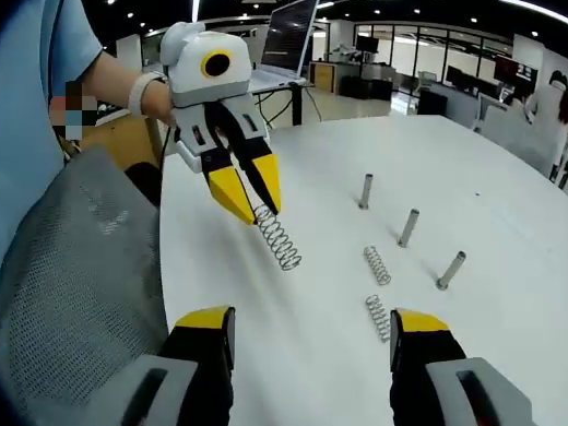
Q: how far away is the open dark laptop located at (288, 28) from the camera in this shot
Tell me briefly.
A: Somewhere near 0.503 m.
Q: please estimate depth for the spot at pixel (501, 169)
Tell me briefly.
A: 0.466 m or so.
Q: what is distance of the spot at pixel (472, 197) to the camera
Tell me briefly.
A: Around 0.359 m.
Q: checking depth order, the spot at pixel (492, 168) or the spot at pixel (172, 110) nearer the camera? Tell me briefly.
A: Should be the spot at pixel (172, 110).
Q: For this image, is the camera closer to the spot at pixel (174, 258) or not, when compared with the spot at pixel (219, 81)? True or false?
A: False
